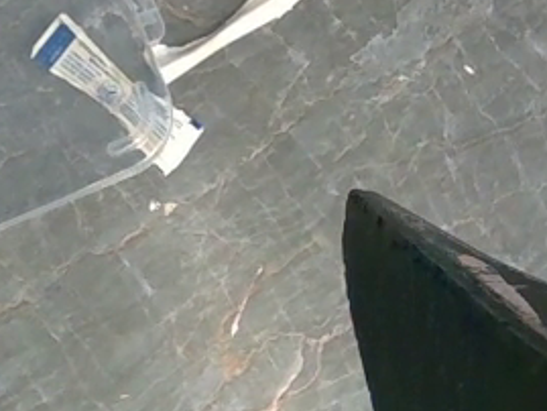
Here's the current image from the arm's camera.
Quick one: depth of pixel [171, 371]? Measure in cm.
39.0cm
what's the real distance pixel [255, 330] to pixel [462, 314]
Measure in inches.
11.8in
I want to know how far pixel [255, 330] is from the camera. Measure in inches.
15.9in
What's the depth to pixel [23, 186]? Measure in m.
0.368m
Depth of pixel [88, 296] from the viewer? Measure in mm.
377mm
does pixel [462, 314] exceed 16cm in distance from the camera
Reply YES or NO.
NO
